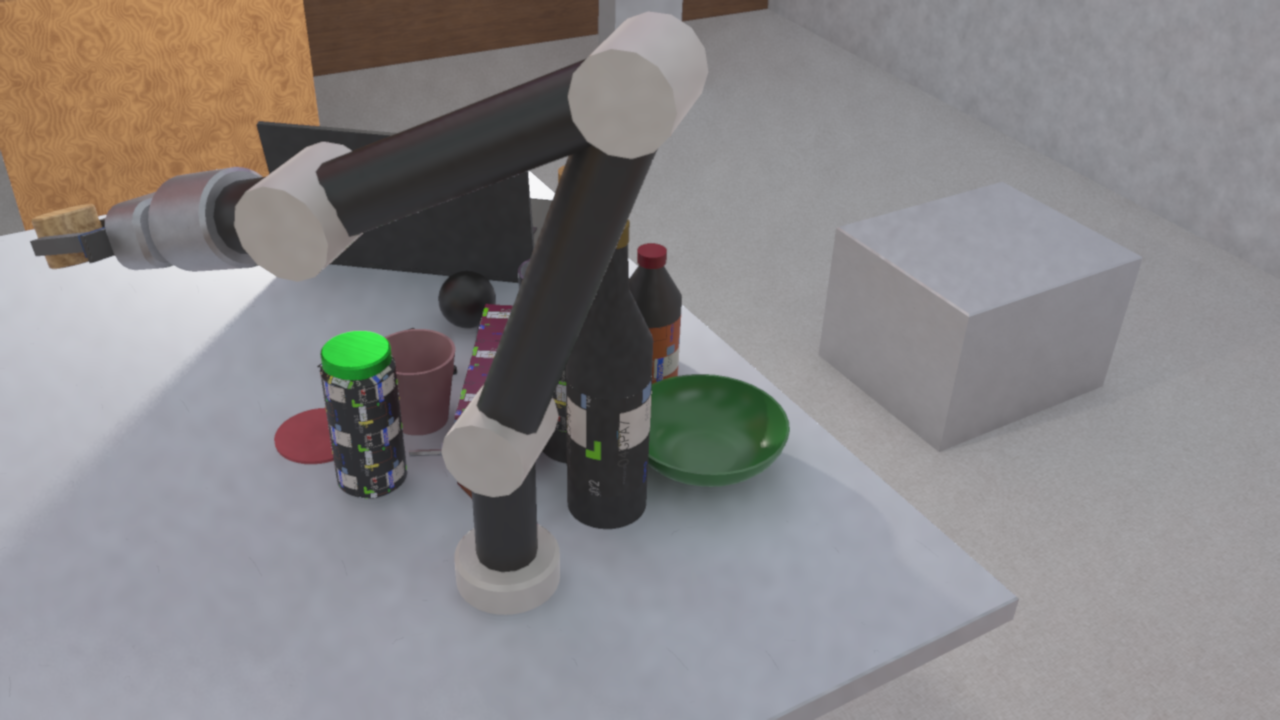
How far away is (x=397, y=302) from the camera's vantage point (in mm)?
1400

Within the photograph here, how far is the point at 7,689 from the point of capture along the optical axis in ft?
2.99

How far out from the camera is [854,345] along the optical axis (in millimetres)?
2787

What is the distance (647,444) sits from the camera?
1.06 meters

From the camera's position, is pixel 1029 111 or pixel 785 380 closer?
pixel 785 380

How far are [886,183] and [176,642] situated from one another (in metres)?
3.16

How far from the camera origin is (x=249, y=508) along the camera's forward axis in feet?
3.58

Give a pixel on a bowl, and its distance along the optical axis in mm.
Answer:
(714, 429), 1204 mm

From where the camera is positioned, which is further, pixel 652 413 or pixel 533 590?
pixel 652 413

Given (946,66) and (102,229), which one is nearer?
(102,229)

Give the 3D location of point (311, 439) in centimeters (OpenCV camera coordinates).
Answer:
(-33.1, 8.0, 117.3)

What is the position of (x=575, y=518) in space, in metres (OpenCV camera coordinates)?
(-0.061, 0.149, 1.092)

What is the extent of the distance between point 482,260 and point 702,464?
434 millimetres

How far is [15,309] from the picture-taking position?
136.3 centimetres

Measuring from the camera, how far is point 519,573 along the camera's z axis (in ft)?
3.23

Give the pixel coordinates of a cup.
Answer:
[426,387]

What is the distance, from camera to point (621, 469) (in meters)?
1.04

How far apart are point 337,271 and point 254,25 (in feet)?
3.32

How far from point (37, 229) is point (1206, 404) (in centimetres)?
264.2
